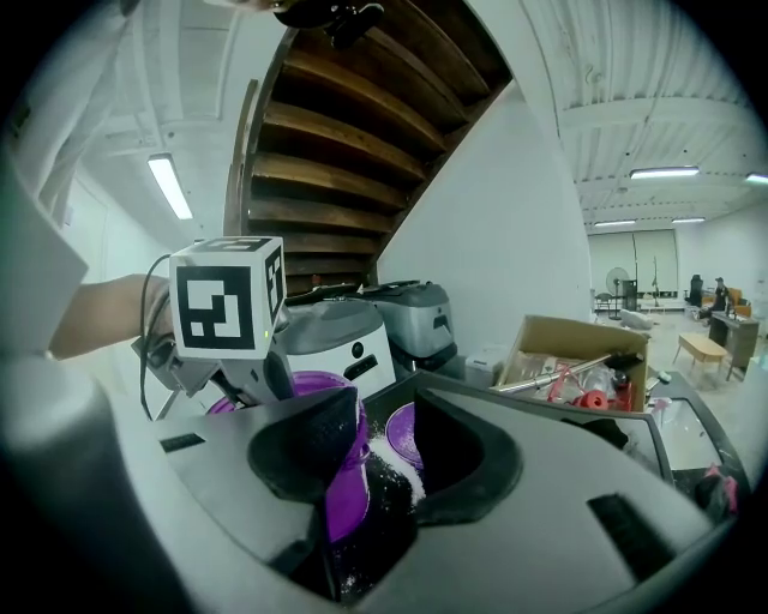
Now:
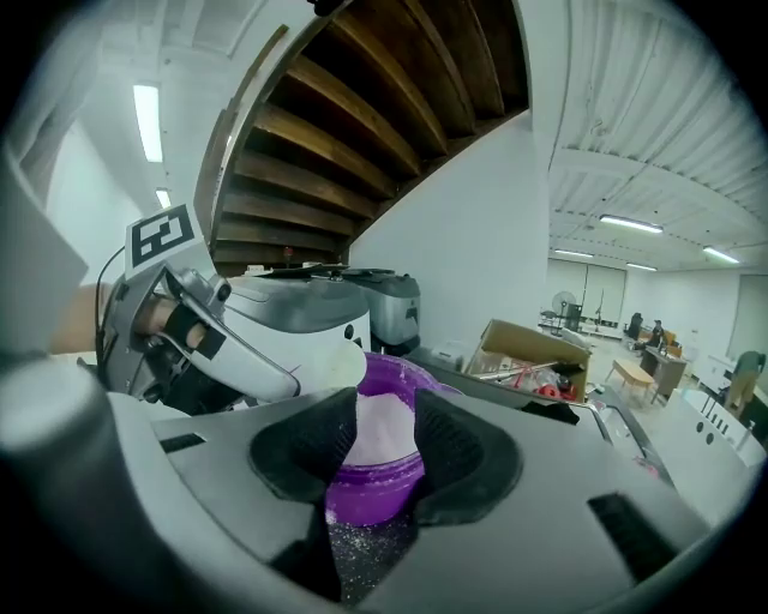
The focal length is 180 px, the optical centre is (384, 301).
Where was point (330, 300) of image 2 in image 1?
[333, 320]
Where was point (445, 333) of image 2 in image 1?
[482, 339]
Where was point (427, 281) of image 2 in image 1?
[455, 285]
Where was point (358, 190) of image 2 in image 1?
[369, 208]
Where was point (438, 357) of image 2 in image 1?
[472, 366]
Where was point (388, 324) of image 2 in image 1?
[415, 336]
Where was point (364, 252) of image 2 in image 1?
[388, 267]
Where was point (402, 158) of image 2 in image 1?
[401, 167]
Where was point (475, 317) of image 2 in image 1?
[512, 315]
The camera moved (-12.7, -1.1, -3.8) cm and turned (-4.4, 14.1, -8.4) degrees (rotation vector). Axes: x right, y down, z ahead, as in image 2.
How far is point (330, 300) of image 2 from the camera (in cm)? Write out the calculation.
In image 1: (333, 320)
Lens distortion: small
Without the rotation = (333, 320) rotated by (4.4, -14.1, 8.4) degrees = (279, 295)
Disparity in x = 279 - 330 = -51 px
Pixels from centre = 279 - 384 = -105 px
Depth = (focal length × move right - pixels from centre × move ahead) / disparity = (180 × (-12.7) - (-105) × (-3.8)) / (-51) = (-2286 - 399) / (-51) = -2685 / (-51) = 52.6 cm
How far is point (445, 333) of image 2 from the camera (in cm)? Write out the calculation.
In image 1: (482, 339)
Lens distortion: too large to triangulate
Estimated depth ≈ 144.2 cm
